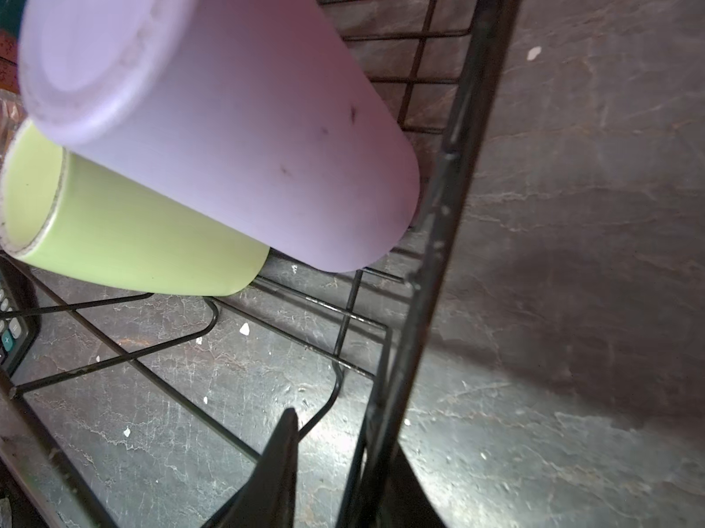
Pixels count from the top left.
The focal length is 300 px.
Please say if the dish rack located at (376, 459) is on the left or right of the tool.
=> right
